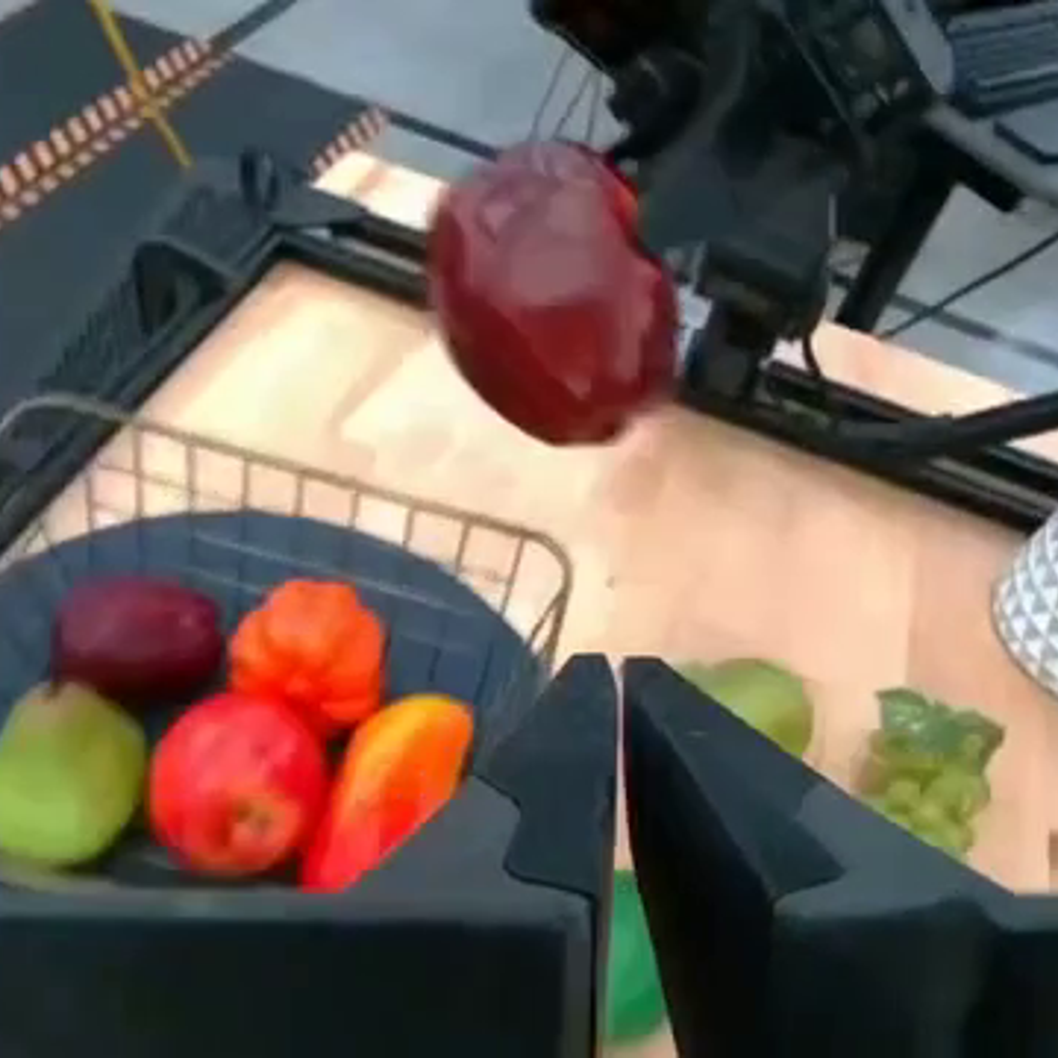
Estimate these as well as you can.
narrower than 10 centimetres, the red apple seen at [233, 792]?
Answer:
Yes
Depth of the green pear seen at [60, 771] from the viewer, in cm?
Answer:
About 40.6 centimetres
